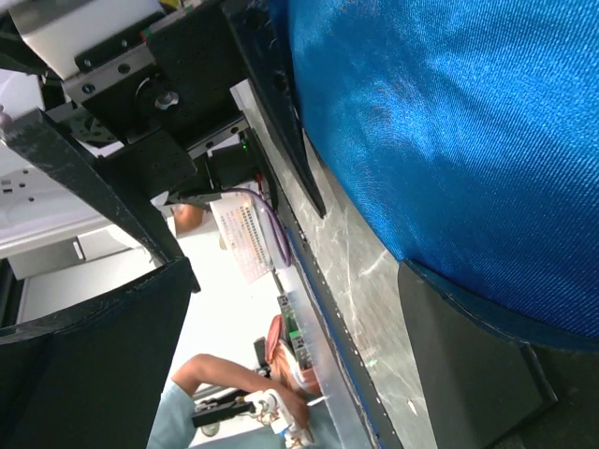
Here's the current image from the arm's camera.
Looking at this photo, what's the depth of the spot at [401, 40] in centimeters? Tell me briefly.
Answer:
10.3 centimeters.
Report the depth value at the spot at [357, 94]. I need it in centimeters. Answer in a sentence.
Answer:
I'd say 13.9 centimeters.
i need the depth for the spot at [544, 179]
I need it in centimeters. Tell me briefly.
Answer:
7.5 centimeters, roughly.
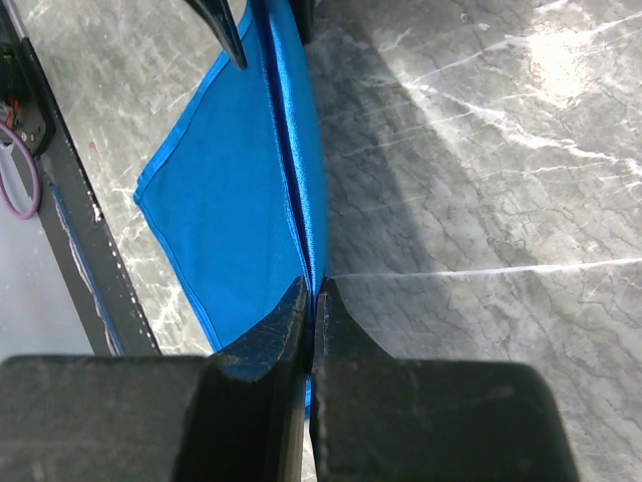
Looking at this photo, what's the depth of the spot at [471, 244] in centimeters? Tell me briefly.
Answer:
20.3 centimeters.
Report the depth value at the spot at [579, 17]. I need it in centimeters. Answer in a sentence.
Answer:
I'd say 16.5 centimeters.
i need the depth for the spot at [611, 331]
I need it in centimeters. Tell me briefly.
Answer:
17.5 centimeters, roughly.
